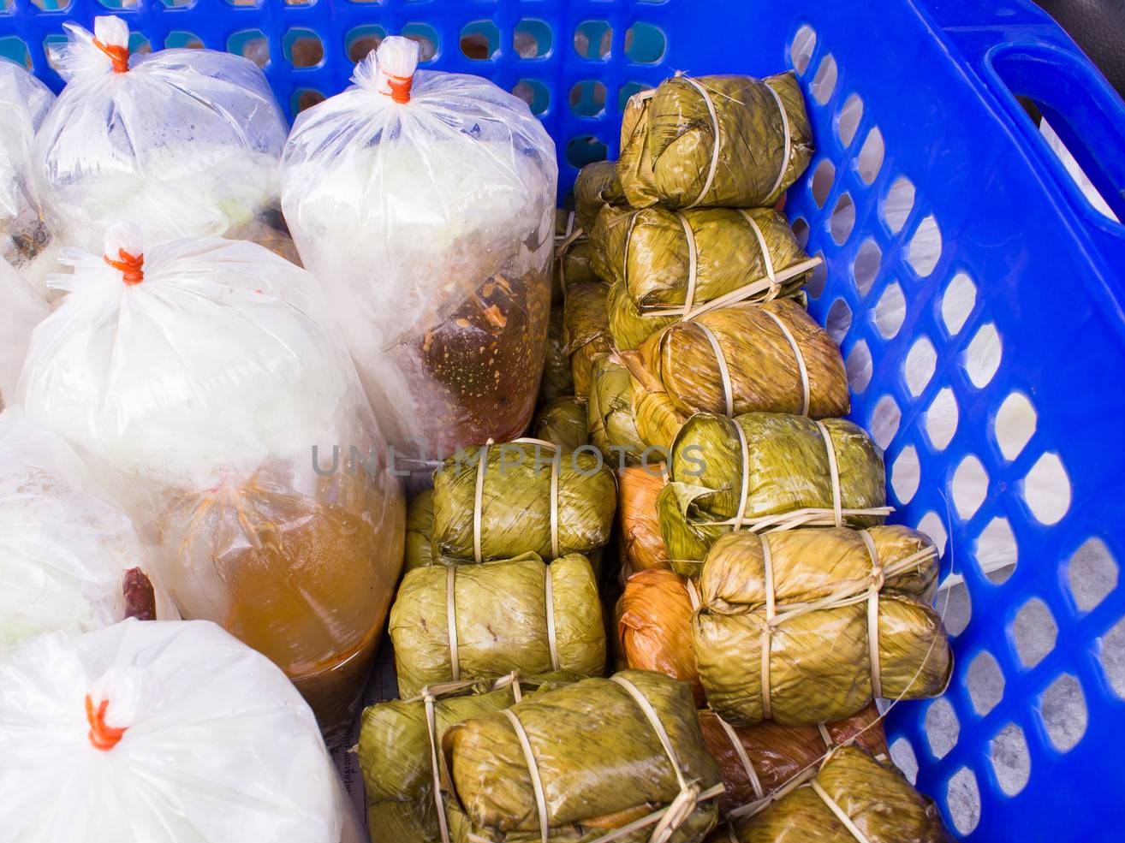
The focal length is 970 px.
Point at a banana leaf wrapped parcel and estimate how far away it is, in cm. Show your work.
Location: (580, 787)
Opposite edges: (457, 831), (704, 744)
Apparent span = √((704 − 457)² + (831 − 744)²) = 262 px
Actual span ≈ 8.2 cm
Depth = focal length × actual span ÷ apparent span = 970 × 8.2 ÷ 262 = 30.4 cm
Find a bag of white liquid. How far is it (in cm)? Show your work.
Location: (231, 444)
Opposite edges: (108, 242), (366, 673)
Apparent span = √((366 − 108)² + (673 − 242)²) = 502 px
Actual span ≈ 19.1 cm
Depth = focal length × actual span ÷ apparent span = 970 × 19.1 ÷ 502 = 36.9 cm
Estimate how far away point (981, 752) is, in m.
0.32
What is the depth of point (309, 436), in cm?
37.3
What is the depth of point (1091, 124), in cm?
34.9
